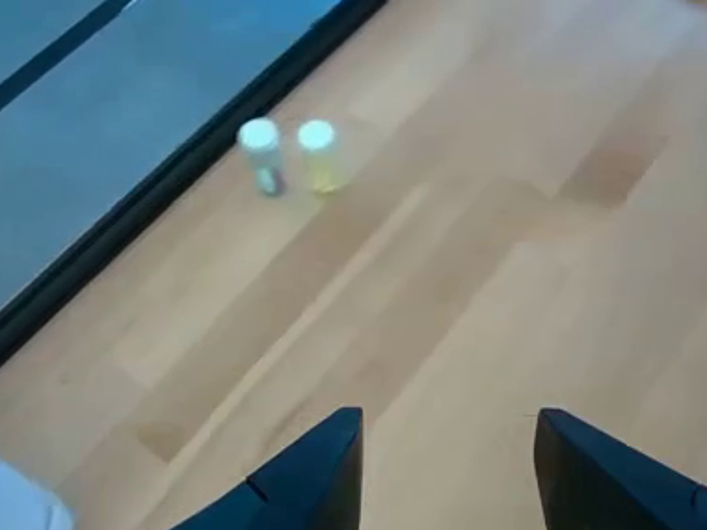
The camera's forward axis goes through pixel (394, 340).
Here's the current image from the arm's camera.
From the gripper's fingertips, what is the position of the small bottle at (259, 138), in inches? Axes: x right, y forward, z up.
(-4.2, 12.6, 6.4)
